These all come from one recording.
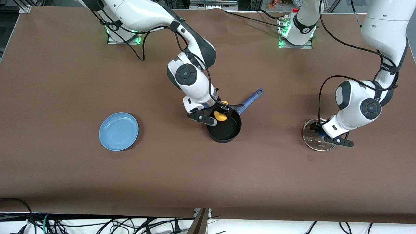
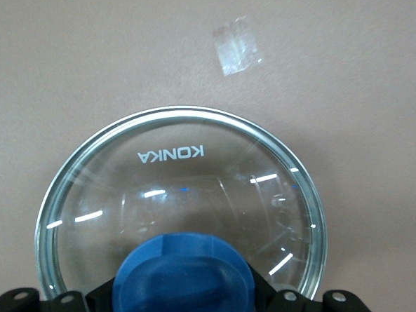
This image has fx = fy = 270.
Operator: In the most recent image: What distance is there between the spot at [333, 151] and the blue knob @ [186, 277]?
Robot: ~11.8 cm.
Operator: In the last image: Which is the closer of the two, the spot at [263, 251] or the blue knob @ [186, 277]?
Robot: The blue knob @ [186, 277].
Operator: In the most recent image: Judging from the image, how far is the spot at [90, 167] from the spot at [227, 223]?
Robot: ~9.6 cm.
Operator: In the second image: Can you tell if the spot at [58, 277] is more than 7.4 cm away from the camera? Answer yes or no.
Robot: Yes.
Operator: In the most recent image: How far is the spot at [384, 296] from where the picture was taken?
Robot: ~18.1 cm.
